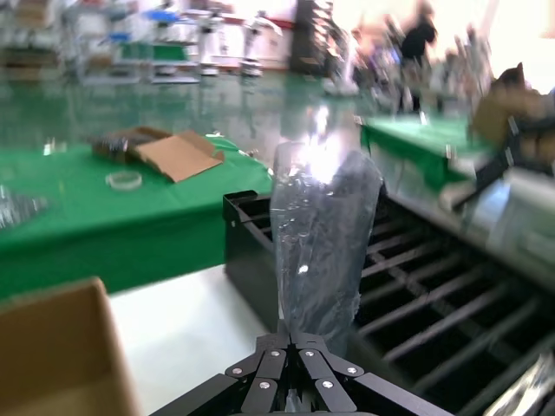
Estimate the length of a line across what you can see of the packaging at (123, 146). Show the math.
Actual size ≈ 26.4 cm
Endpoints: (95, 153), (171, 135)
Size in pixels = √((171 − 95)² + (153 − 135)²) = 78 px
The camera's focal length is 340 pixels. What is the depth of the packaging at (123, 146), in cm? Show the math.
Distance from the camera = focal length × actual size ÷ size in pixels = 340 × 26.4 ÷ 78 = 115.1 cm
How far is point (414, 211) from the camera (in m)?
0.625
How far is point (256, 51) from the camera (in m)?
7.267
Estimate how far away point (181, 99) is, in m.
5.217
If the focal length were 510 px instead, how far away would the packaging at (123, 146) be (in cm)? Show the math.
Distance from the camera = focal length × actual size ÷ size in pixels = 510 × 26.4 ÷ 78 = 172.6 cm
